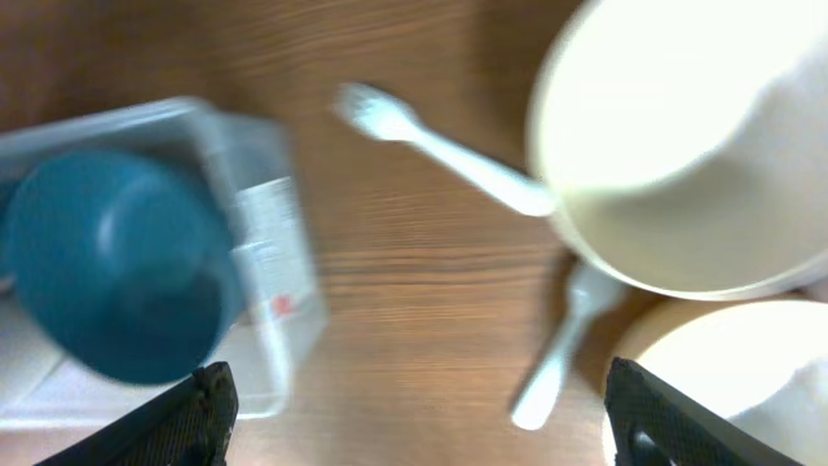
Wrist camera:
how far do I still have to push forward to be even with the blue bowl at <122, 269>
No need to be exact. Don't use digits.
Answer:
Two hundred twenty-nine millimetres
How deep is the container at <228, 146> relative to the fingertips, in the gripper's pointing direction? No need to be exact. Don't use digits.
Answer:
One hundred forty-one millimetres
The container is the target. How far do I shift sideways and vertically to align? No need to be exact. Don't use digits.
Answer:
Left ninety-four millimetres, then up twenty-one millimetres
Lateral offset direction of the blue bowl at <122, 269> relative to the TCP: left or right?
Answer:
Left
